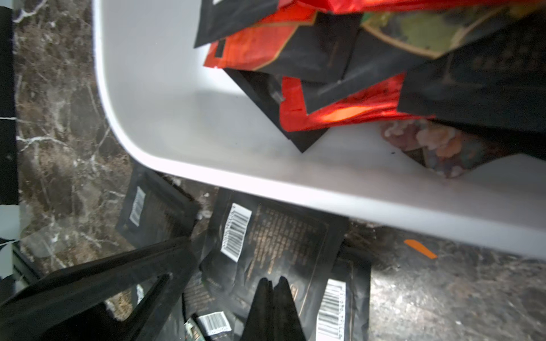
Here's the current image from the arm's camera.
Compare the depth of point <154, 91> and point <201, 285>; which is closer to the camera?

point <154, 91>

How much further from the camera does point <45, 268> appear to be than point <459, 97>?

0.247 meters

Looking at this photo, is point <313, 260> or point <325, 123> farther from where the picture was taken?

point <313, 260>

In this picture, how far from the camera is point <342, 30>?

0.074 meters

